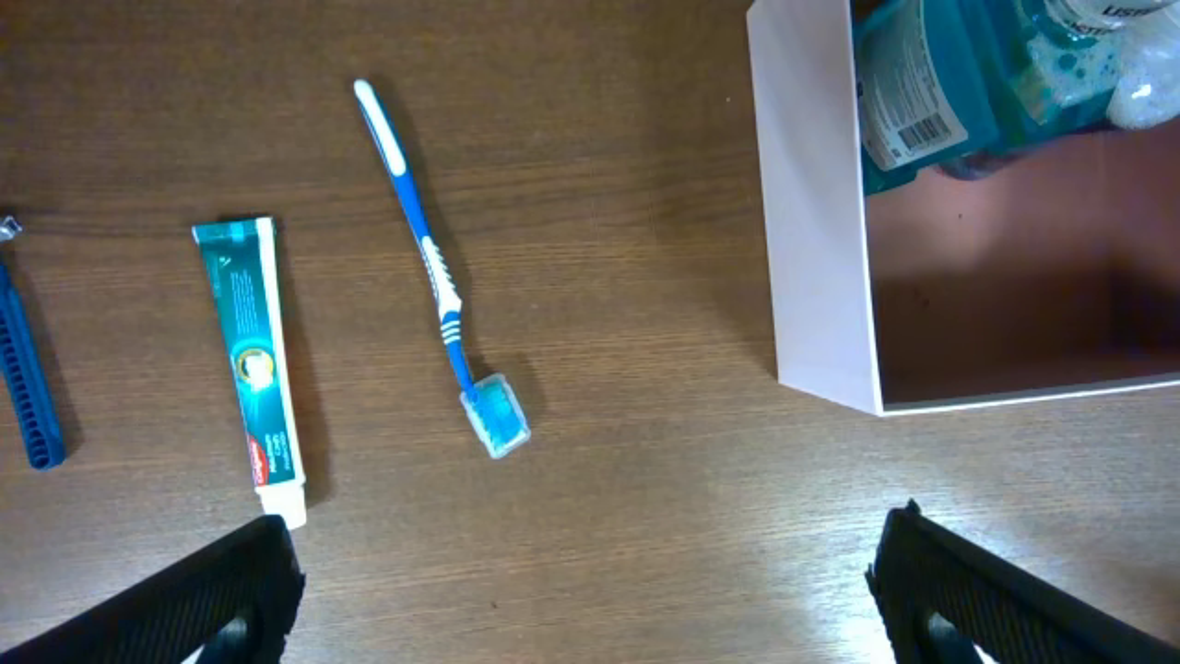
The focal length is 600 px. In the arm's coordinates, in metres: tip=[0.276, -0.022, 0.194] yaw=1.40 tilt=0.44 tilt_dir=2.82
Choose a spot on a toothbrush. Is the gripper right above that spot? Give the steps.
Toothbrush: at (489, 403)
Going straight down, the gripper lands at: (559, 392)
Gap right in the picture ≈ -0.034 m
Gap up in the picture ≈ -0.004 m
Picture right, in the arm's axes = (cos(yaw), sin(yaw)) = (cos(1.40), sin(1.40)) = (0.170, 0.985)
Picture up, in the arm's axes = (-sin(yaw), cos(yaw)) = (-0.985, 0.170)
Move = gap right * picture right + gap up * picture up = -0.034 * (0.170, 0.985) + (-0.004) * (-0.985, 0.170) = (-0.002, -0.034) m
New position = tip + move = (0.276, -0.022) + (-0.002, -0.034) = (0.274, -0.056) m
Length of the move = sqrt((-0.002)^2 + (-0.034)^2) = 0.034 m
Lined up (within 0.02 m)? 0.034 >= 0.02, so no
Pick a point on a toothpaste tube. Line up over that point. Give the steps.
Toothpaste tube: at (235, 242)
Going straight down, the gripper lands at: (559, 392)
Gap right in the picture ≈ -0.151 m
Gap up in the picture ≈ 0.071 m
Picture right, in the arm's axes = (cos(yaw), sin(yaw)) = (cos(1.40), sin(1.40)) = (0.170, 0.985)
Picture up, in the arm's axes = (-sin(yaw), cos(yaw)) = (-0.985, 0.170)
Move = gap right * picture right + gap up * picture up = -0.151 * (0.170, 0.985) + 0.071 * (-0.985, 0.170) = (-0.096, -0.137) m
New position = tip + move = (0.276, -0.022) + (-0.096, -0.137) = (0.180, -0.159) m
Length of the move = sqrt((-0.096)^2 + (-0.137)^2) = 0.167 m
Lined up already (within 0.02 m)? 0.167 >= 0.02, so no
